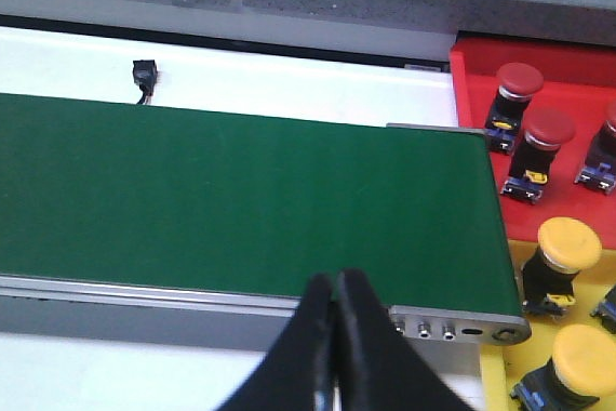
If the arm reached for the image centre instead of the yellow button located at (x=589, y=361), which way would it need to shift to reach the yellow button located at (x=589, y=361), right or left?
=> right
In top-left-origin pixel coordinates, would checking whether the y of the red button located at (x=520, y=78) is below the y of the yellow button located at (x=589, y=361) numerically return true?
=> yes
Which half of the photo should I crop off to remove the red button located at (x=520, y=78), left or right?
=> right
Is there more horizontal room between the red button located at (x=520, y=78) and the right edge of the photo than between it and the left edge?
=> no
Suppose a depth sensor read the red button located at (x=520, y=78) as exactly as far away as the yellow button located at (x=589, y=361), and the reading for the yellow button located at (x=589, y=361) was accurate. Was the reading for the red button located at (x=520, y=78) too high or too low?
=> too low
